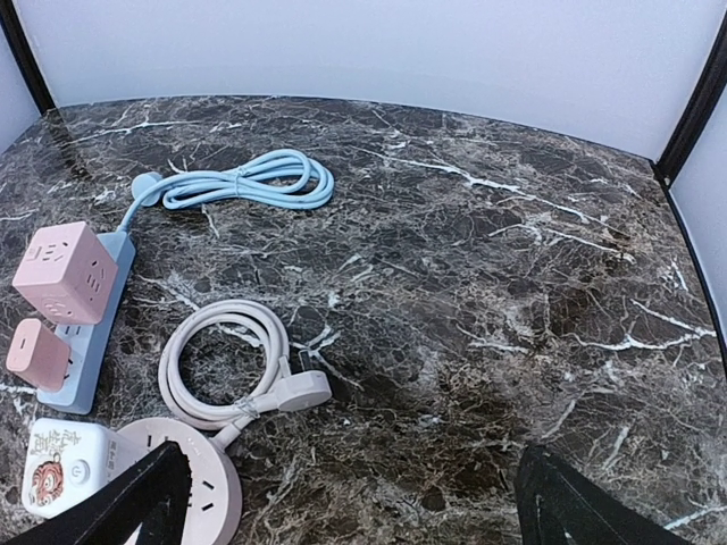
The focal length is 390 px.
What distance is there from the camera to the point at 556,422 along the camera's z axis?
243 mm

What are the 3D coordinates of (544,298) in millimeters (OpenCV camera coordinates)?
(165, 21, 308)

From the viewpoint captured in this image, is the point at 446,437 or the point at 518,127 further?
the point at 518,127

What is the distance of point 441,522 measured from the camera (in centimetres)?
20.7

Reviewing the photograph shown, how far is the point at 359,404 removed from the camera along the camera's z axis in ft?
0.85

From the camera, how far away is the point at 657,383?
0.25 meters

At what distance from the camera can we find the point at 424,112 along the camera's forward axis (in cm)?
48.5

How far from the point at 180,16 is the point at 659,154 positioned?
0.78m

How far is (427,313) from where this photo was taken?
302 mm

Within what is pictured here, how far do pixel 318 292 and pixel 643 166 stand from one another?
0.49 m

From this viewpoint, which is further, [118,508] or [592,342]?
[592,342]

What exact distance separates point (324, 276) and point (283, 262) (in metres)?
0.04

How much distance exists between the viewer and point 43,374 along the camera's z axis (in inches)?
8.38

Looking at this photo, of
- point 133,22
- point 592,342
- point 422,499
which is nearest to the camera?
point 422,499

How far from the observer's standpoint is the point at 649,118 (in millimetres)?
429

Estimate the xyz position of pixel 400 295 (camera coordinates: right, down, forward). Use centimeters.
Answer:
(3.8, 1.8, 31.3)

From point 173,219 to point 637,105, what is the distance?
0.63 metres
